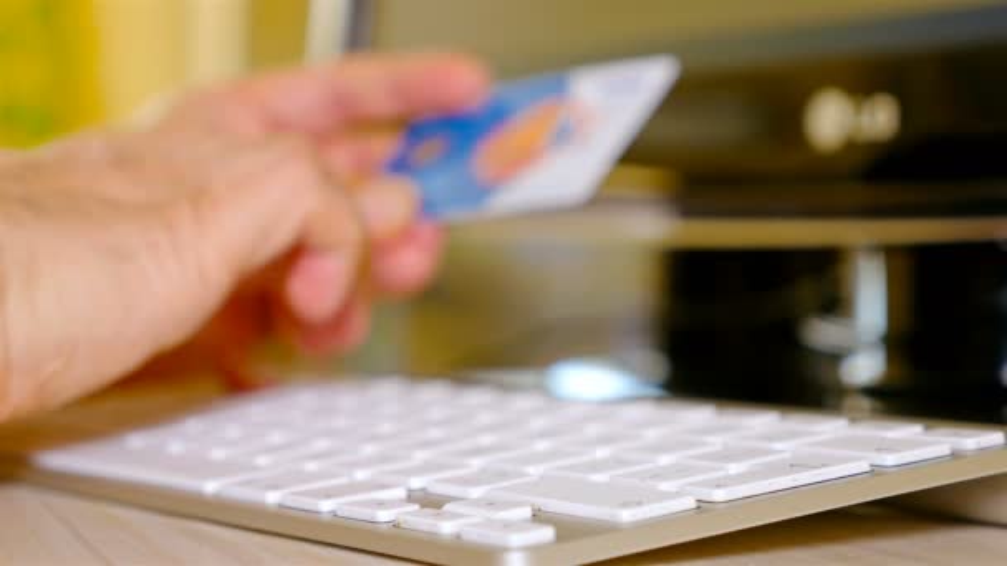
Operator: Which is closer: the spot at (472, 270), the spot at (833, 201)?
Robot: The spot at (833, 201), by the look of it.
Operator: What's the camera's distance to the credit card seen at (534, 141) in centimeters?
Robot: Depth: 52.1 centimeters.
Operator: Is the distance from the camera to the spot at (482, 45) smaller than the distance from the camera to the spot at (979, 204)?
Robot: No.
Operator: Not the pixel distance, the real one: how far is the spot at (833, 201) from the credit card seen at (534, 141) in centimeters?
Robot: Approximately 8.4 centimeters.
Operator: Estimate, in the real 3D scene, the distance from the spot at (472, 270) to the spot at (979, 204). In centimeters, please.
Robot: It's about 26.5 centimeters.
